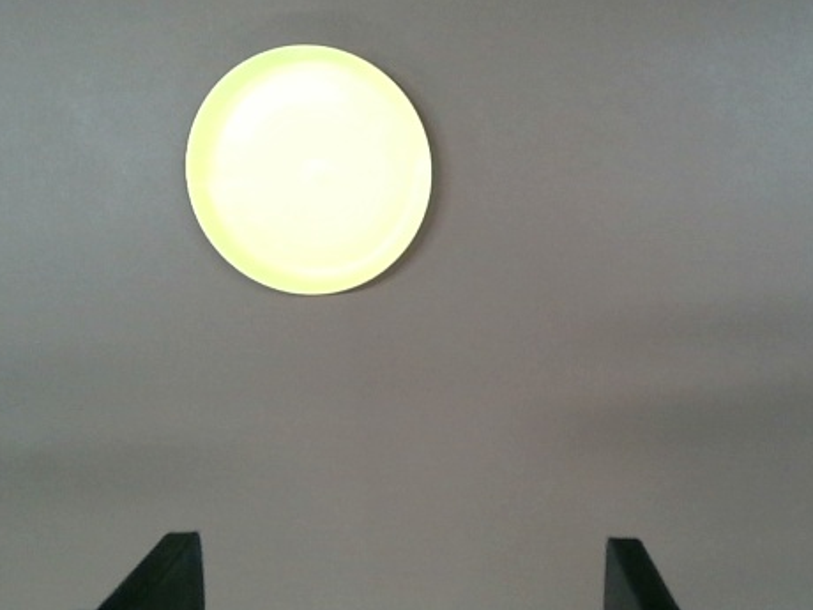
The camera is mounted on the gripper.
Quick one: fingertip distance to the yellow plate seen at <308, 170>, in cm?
roughly 41.5 cm

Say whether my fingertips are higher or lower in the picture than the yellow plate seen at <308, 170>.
lower

